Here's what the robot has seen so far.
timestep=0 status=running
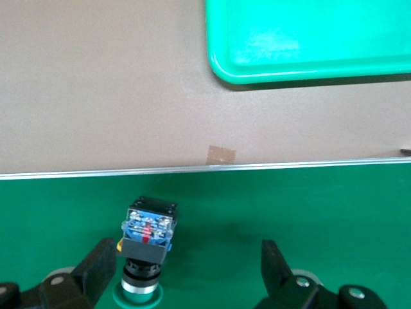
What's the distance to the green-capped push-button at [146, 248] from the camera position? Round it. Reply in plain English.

Roughly 6 in.

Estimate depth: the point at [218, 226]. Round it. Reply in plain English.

8 in or so.

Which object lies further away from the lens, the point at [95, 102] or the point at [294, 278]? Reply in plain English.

The point at [95, 102], I'd say.

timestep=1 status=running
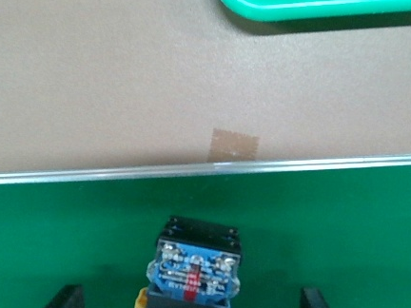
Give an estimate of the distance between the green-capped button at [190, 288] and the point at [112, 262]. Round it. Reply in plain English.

That's roughly 2 in.

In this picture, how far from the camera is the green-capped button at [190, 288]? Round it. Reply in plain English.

The depth is 5 in.

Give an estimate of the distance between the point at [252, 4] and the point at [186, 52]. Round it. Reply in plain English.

2 in

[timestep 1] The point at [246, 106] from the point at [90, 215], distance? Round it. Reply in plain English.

~4 in

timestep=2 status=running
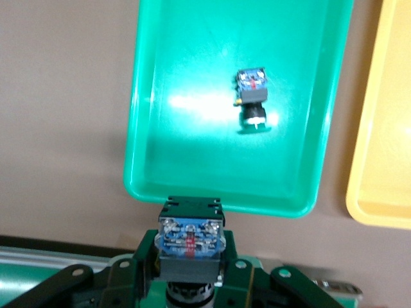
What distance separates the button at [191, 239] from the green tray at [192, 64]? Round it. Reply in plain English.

About 10 in.

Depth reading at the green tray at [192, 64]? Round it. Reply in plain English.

Somewhere near 13 in.

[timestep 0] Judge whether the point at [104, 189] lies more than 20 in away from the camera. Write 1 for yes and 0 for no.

0

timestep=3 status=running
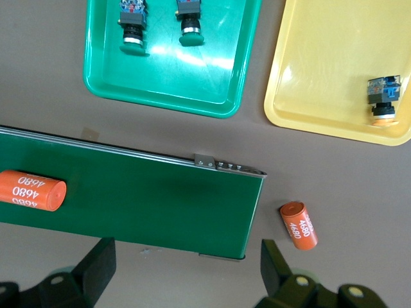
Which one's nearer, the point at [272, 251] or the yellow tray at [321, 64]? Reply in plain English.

Closer: the point at [272, 251]

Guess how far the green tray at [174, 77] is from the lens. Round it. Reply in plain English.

About 16 in from the camera.

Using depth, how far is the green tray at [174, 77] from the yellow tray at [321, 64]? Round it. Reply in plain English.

About 10 in.

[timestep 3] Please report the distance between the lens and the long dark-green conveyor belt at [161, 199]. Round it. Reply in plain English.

The long dark-green conveyor belt at [161, 199] sits about 15 in away.

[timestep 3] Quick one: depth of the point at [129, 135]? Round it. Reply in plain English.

Close to 17 in.

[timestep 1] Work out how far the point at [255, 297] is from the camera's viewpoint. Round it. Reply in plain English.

I'd say 7 in.

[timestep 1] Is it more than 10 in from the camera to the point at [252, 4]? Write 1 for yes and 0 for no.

0

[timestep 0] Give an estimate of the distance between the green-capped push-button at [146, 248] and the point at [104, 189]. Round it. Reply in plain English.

3 in

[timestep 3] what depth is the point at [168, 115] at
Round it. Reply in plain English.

It's about 17 in away.

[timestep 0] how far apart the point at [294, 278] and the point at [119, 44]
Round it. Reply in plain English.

About 10 in apart.

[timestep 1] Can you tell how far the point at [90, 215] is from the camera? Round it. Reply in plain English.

Depth: 7 in.

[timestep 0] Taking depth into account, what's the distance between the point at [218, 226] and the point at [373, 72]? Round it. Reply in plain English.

Estimated: 8 in.

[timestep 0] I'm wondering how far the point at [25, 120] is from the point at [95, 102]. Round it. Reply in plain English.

3 in or so.

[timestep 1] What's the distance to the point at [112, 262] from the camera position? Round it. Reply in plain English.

Around 7 in.

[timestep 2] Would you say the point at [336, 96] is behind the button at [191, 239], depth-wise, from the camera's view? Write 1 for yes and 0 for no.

1

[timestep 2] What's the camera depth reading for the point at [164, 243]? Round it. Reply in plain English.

Around 5 in.

